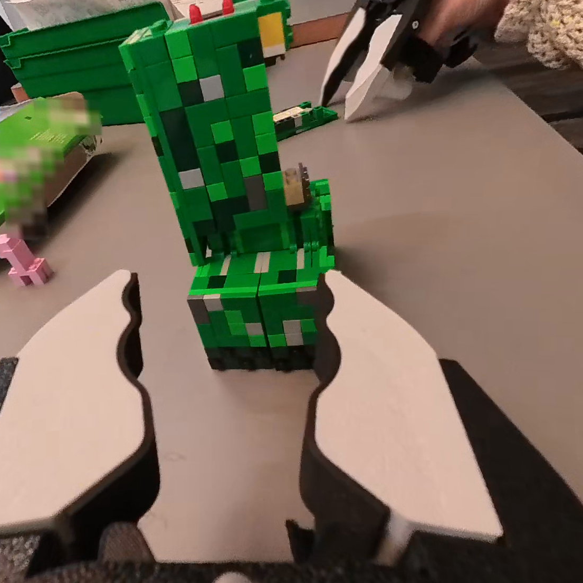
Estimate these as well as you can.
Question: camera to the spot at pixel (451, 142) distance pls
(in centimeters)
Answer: 37.6 cm, roughly.

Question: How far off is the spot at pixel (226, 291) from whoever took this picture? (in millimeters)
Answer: Approximately 184 mm.

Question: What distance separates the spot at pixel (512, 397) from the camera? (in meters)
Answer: The depth is 0.189 m.

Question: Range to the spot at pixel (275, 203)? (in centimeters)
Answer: It's 18.5 cm away.

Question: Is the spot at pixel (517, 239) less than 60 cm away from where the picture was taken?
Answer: Yes

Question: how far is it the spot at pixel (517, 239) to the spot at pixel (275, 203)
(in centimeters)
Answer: It comes to 15.8 cm.

